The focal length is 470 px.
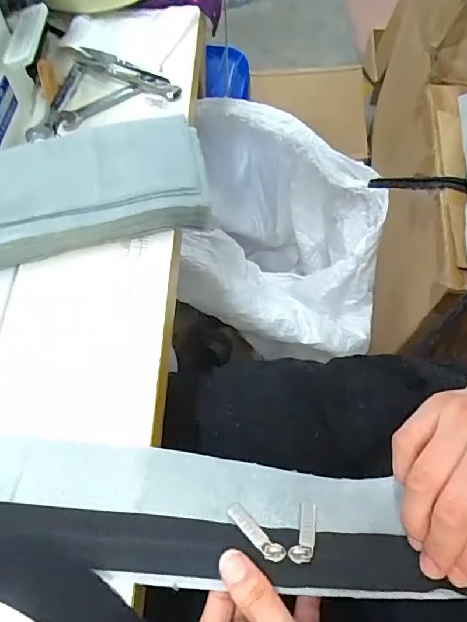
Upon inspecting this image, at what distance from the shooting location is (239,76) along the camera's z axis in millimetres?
858

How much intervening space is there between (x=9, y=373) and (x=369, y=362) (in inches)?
13.93

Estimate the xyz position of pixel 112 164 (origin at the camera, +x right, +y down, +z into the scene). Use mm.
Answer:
(-89, -108, 346)

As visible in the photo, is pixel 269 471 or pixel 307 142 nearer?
pixel 269 471

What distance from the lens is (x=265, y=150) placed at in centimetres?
77.6

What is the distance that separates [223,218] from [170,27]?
0.282m

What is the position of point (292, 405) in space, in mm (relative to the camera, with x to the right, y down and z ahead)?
(59, 94, 467)

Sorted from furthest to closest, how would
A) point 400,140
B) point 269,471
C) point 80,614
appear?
point 400,140 > point 269,471 > point 80,614

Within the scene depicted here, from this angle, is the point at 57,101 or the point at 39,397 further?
the point at 57,101

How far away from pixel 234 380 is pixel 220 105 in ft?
1.346

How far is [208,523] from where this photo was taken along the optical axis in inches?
11.32

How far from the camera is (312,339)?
0.704 metres

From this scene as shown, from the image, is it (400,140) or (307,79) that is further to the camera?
(307,79)

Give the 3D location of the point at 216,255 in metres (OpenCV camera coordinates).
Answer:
(-0.024, -0.082, 0.690)

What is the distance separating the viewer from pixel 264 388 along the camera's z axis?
48.1cm

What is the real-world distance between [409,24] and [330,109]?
1.731ft

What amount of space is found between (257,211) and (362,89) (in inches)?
24.93

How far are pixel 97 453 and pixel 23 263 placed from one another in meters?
0.167

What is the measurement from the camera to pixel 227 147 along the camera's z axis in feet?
2.409

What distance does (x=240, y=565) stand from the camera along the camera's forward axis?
0.857ft

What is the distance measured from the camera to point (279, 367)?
51.1 centimetres

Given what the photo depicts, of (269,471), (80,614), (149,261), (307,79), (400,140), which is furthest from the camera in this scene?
(307,79)

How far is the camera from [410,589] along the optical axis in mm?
260
